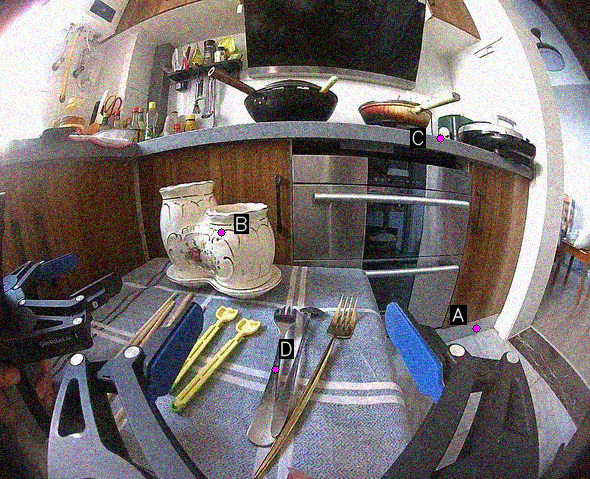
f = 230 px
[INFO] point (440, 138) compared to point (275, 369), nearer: point (275, 369)
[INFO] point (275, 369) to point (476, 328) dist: 1085 millimetres
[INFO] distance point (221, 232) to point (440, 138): 633 millimetres
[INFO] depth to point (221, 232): 254 millimetres
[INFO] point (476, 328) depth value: 739 millimetres
